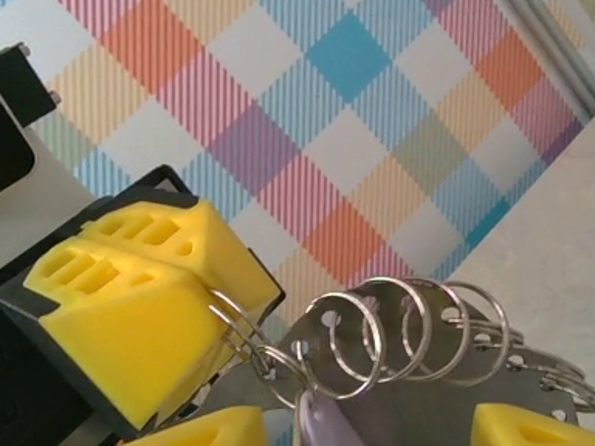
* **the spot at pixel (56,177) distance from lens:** 20 centimeters
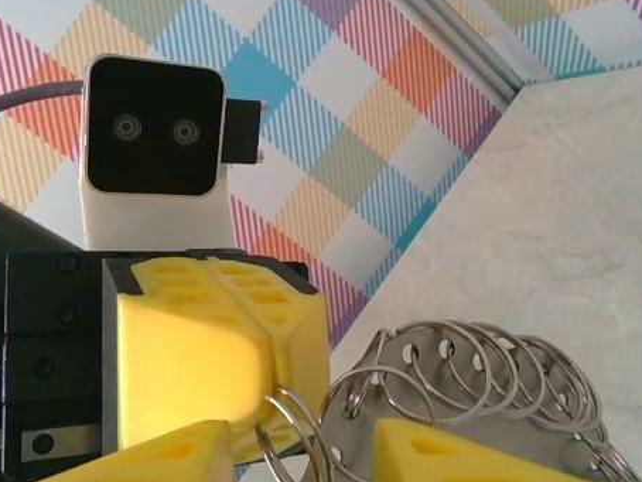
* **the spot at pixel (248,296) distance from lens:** 13 centimeters
